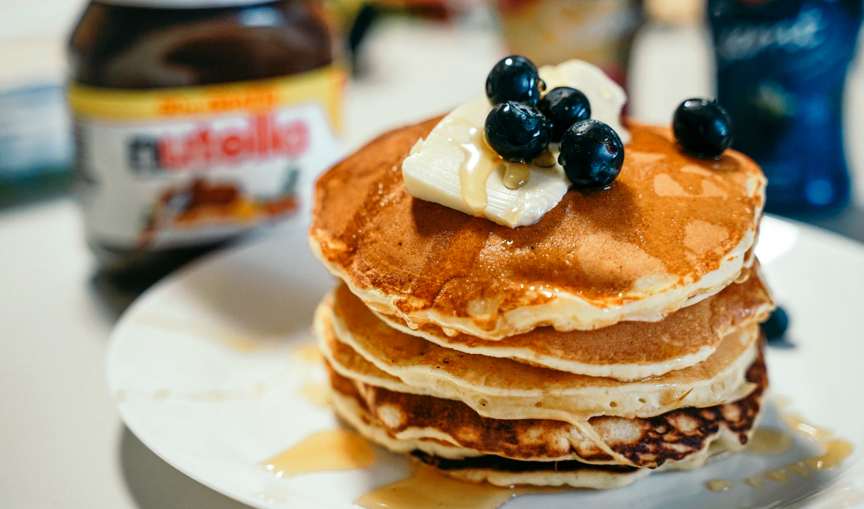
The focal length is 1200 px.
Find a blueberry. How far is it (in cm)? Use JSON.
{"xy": [591, 154], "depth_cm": 27.5}
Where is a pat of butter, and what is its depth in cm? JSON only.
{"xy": [486, 171], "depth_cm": 28.4}
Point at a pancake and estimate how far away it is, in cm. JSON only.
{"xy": [548, 256], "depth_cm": 27.1}
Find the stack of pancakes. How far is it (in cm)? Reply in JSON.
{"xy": [549, 320], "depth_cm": 26.6}
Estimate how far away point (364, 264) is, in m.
0.29
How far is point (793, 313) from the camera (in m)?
0.35
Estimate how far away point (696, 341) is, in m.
0.28
